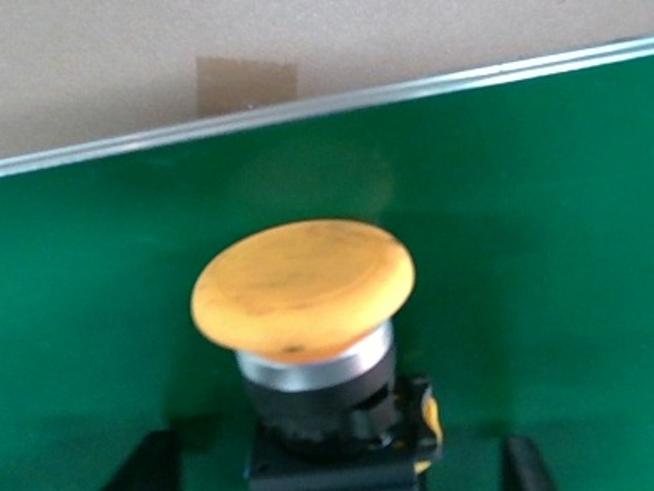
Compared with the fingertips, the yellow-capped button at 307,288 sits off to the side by 0.4 cm to the left.
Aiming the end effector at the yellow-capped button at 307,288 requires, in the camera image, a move up.
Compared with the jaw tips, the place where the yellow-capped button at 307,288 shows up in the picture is higher.
